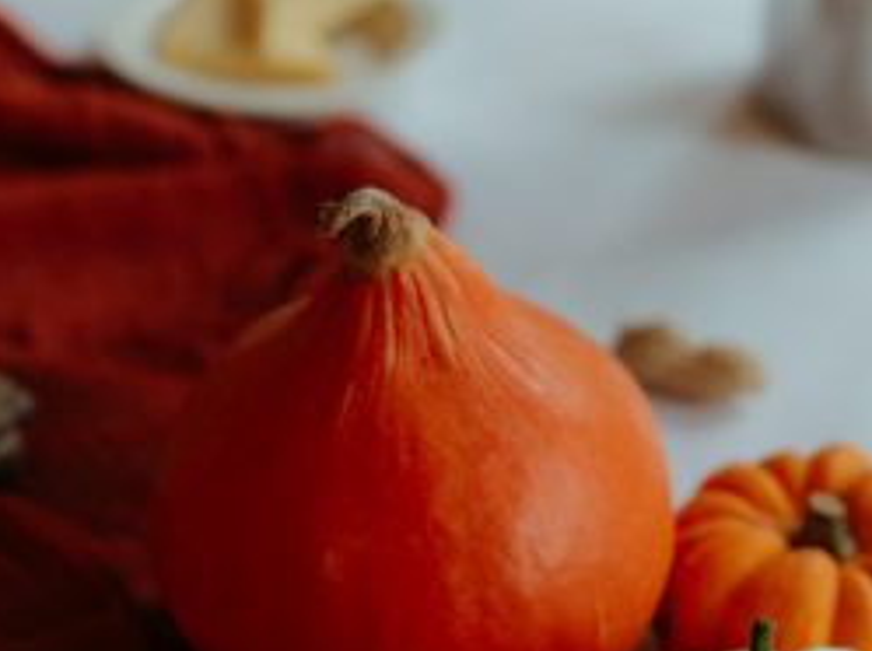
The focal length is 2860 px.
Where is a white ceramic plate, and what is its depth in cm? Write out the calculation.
Pixel: (250, 96)
Endpoints: (99, 50), (404, 75)
Size in pixels = sqrt((404 - 99)**2 + (75 - 50)**2) = 306 px
True size ~ 10.3 cm
Distance = focal length * true size / size in pixels = 2860 * 10.3 / 306 = 96.3 cm
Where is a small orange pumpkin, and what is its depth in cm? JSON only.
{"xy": [828, 568], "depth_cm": 69.4}
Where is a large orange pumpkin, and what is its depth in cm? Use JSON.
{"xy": [414, 505], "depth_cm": 66.0}
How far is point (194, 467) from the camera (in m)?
0.680
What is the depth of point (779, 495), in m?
0.726
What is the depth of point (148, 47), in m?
0.978
